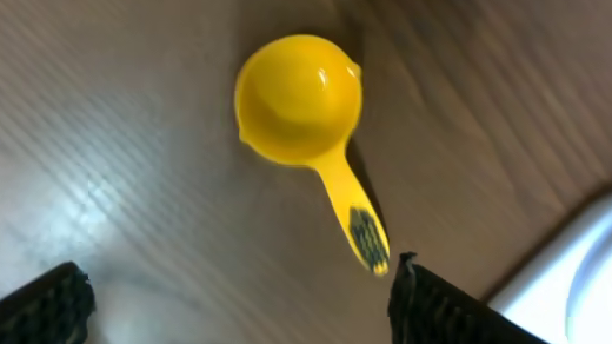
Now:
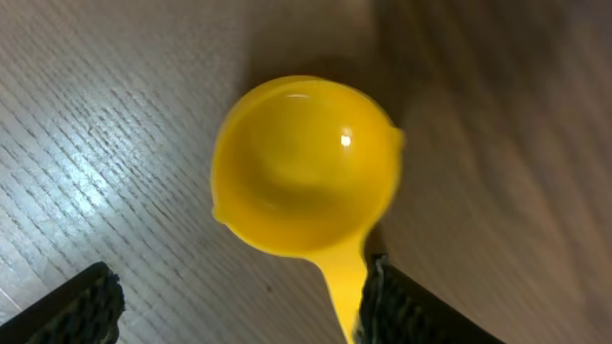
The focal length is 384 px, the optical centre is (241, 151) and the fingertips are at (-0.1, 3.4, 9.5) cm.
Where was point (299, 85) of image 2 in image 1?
[283, 40]
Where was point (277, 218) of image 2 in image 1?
[282, 140]
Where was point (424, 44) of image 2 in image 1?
[368, 10]
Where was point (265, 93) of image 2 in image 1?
[261, 50]
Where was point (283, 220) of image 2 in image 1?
[286, 142]
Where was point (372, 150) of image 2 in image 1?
[340, 80]
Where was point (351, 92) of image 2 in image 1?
[319, 38]
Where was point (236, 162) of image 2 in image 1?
[250, 103]
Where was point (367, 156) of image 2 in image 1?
[338, 86]
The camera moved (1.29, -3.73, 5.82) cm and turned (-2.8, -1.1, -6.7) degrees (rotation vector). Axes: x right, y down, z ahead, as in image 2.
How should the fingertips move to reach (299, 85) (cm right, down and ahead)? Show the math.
Match in image 1: (283, 40)
Lens distortion: small
With the camera's turn undone = (283, 40) rotated by (2.8, 1.1, 6.7) degrees = (305, 25)
Disparity in y = 25 − 85 = -60 px
Pixels from centre = 25 − 151 = -126 px
Depth = (focal length × move down − pixels from centre × move ahead) / disparity = (384 × (-3.73) − (-126) × 5.82) / (-60) = (-1432.32 − (-733.32)) / (-60) = -699 / (-60) = 11.7 cm
Right of the camera = (x − centre x) × depth / focal length = (299 − 241) × 11.7 / 384 = 1.8 cm
Down from the camera = (y − centre y) × depth / focal length = (85 − 151) × 11.7 / 384 = -2.0 cm
Offset = (right, down, depth) − fingertips = (1.8, -2.0, 11.7) − (-0.1, 3.4, 9.5) = (1.9, -5.4, 2.2) cm
Between the fingers? no
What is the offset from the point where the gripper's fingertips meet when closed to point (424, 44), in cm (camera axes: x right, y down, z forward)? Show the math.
Match in image 1: (368, 10)
Lens distortion: small
With the camera's turn undone = (368, 10) rotated by (2.8, 1.1, 6.7) degrees = (396, 4)
Disparity in y = 4 − 44 = -40 px
Pixels from centre = 4 − 151 = -147 px
Depth = (focal length × move down − pixels from centre × move ahead) / disparity = (384 × (-3.73) − (-147) × 5.82) / (-40) = (-1432.32 − (-855.54)) / (-40) = -576.78 / (-40) = 14.4 cm
Right of the camera = (x − centre x) × depth / focal length = (424 − 241) × 14.4 / 384 = 6.9 cm
Down from the camera = (y − centre y) × depth / focal length = (44 − 151) × 14.4 / 384 = -4.0 cm
Offset = (right, down, depth) − fingertips = (6.9, -4.0, 14.4) − (-0.1, 3.4, 9.5) = (7.0, -7.4, 4.9) cm
Between the fingers? no
